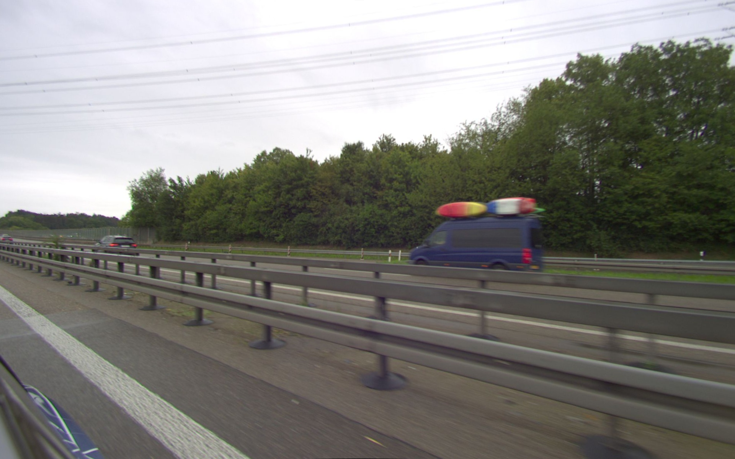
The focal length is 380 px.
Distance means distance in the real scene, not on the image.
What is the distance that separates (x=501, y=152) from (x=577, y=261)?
2557 cm

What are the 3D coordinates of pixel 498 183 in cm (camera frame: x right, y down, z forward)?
(1193, -383, 3325)

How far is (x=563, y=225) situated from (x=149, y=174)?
3029 inches

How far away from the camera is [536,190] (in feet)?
105

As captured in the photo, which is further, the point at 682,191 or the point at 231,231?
the point at 231,231

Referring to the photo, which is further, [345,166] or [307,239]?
[345,166]

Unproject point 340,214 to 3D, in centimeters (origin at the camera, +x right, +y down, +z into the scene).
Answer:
(-253, -155, 4559)

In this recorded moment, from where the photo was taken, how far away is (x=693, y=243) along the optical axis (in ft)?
94.2

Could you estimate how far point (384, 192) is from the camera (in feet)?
140

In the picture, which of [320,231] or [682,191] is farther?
[320,231]

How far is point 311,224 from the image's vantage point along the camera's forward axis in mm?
46982

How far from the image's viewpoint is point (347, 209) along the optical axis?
45.5 meters

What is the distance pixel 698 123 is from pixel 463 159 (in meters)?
19.5

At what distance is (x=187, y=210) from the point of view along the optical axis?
64.0 metres

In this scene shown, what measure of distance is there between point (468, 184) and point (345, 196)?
17.7 metres

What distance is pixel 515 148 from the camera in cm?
3407

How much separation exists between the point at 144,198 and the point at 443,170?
58337 mm

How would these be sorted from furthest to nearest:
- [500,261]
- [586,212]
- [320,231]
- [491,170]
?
[320,231] → [491,170] → [500,261] → [586,212]

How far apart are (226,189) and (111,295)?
183 ft

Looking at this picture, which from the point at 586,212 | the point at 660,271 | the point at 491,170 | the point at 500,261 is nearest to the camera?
the point at 586,212

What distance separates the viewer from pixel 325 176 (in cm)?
4860

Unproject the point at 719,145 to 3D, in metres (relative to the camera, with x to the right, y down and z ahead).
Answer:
(26.54, -5.99, 28.33)

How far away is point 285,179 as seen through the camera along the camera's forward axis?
171 feet
